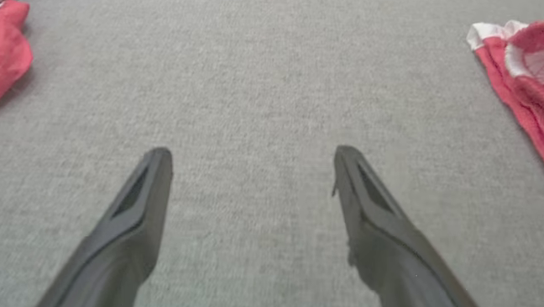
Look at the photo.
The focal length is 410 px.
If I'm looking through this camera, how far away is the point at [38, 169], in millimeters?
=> ~169 mm
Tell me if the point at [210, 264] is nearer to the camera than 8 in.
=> yes
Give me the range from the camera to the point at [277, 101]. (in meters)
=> ~0.207 m
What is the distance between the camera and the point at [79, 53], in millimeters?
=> ~232 mm
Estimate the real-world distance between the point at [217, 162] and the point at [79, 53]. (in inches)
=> ~4.8 in
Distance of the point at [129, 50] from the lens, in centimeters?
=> ~23.5 cm
